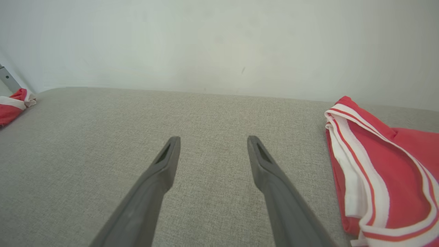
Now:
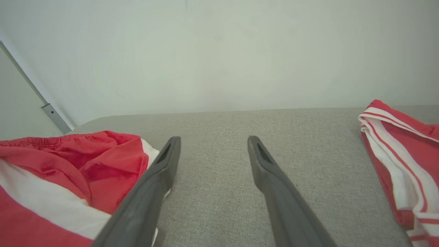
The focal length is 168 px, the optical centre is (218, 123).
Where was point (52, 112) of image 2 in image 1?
[7, 76]
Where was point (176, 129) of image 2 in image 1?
[136, 108]
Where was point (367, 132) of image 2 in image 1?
[331, 130]
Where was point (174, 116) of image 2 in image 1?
[137, 93]
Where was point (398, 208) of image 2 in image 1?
[346, 214]
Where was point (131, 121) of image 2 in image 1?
[89, 95]
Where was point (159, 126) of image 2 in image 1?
[119, 103]
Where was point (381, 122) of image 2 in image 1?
[347, 120]
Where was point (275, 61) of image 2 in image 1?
[254, 43]
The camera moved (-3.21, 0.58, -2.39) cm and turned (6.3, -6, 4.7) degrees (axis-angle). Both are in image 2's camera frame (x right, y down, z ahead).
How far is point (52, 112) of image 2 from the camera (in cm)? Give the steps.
Match in image 1: (7, 76)
Lens distortion: too large to triangulate
Depth ≈ 82.3 cm
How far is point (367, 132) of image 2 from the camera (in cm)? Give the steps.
Match in image 1: (331, 130)
Lens distortion: too large to triangulate
Depth ≈ 21.0 cm
